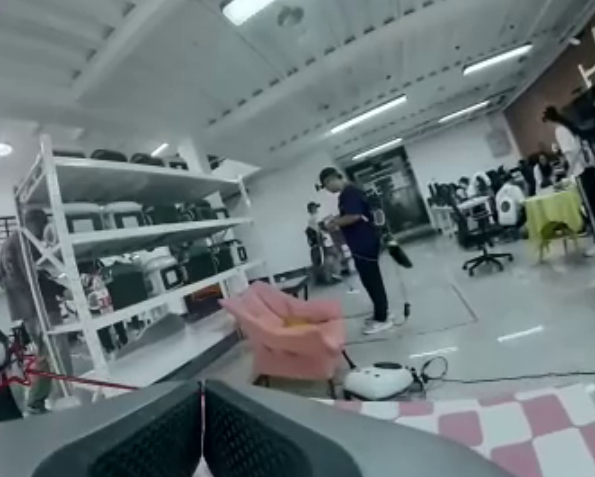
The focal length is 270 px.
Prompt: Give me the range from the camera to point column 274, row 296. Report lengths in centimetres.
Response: 216.5 centimetres

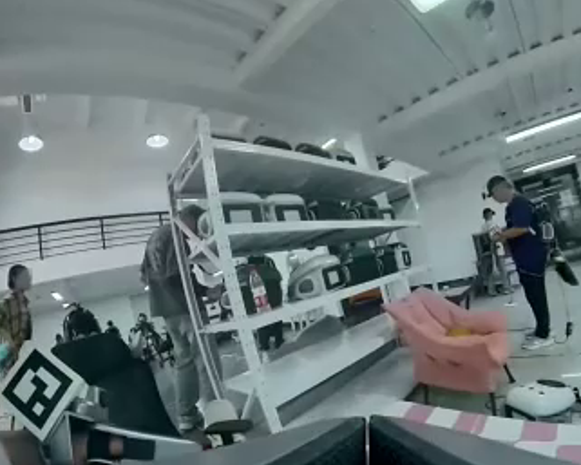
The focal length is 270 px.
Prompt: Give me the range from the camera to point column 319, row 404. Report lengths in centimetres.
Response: 184.3 centimetres

